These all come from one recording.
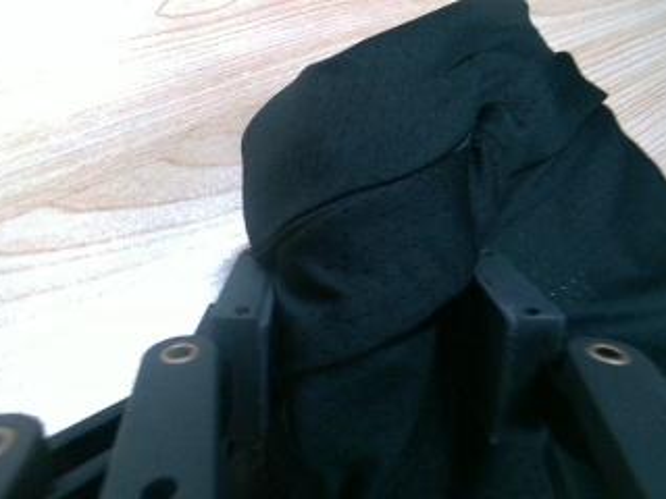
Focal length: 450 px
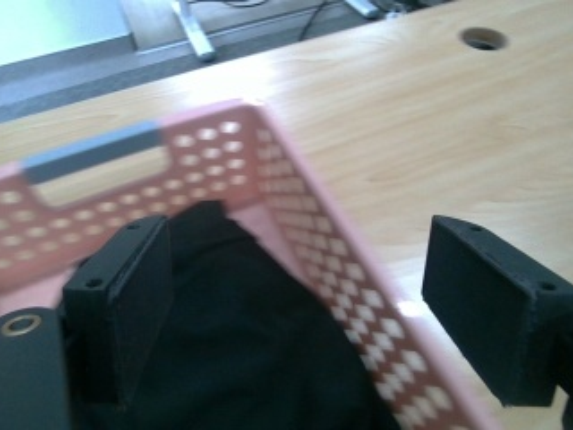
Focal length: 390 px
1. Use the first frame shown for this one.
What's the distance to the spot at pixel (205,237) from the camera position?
0.116 m
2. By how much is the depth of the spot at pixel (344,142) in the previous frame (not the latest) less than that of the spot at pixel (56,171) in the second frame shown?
0.128 m
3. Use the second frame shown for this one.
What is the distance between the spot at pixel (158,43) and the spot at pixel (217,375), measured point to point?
1.754 m
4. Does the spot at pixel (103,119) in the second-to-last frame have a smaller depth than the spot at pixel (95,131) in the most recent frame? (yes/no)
yes
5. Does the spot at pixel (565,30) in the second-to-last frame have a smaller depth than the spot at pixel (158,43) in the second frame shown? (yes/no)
yes
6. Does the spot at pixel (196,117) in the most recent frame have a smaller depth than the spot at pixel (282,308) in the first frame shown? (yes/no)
no
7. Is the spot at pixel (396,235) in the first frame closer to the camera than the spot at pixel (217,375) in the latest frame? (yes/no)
yes
